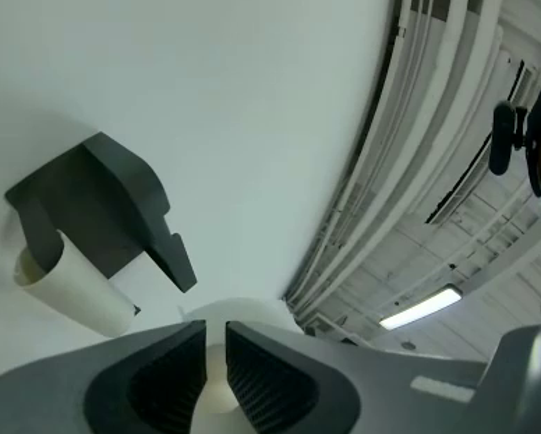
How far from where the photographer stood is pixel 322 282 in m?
2.92

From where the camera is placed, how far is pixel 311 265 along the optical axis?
109.58 inches

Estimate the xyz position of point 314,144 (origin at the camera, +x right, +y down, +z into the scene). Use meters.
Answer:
(0.162, -0.258, 0.749)

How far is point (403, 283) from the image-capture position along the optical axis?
8.344ft

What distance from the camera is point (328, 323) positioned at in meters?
3.80

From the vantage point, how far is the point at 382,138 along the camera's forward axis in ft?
4.87

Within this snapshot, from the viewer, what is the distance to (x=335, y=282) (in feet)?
8.95

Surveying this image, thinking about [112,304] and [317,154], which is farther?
[317,154]

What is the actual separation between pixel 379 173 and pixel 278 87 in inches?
60.62

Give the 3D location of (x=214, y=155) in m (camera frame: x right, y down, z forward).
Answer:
(-0.091, -0.103, 0.332)

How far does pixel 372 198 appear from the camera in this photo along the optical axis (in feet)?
6.00

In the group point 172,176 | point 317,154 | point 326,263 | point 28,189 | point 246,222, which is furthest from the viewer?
point 326,263

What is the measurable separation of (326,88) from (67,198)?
703 millimetres

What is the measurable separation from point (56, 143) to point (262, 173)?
1.424 feet

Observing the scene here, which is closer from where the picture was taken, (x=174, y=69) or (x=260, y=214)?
(x=174, y=69)

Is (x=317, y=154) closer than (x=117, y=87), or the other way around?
(x=117, y=87)

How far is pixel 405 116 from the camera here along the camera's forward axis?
1292 millimetres

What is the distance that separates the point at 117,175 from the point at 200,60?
0.641ft

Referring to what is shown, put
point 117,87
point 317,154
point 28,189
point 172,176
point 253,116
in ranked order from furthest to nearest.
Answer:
point 317,154 → point 253,116 → point 172,176 → point 117,87 → point 28,189

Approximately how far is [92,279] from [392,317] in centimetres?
313.5

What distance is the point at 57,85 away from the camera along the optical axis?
0.10 meters

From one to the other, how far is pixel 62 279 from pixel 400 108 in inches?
68.42

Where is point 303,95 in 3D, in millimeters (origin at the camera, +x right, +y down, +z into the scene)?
(91, -300, 496)
